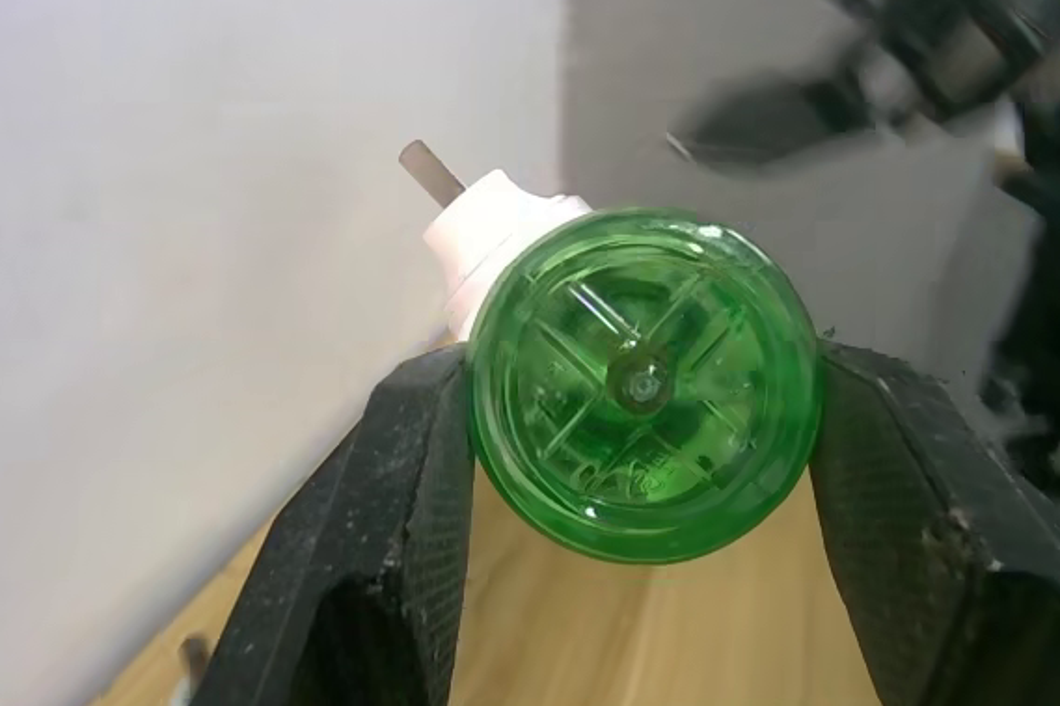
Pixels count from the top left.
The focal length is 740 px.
How much is the width of the green bottle? 43 millimeters or so.
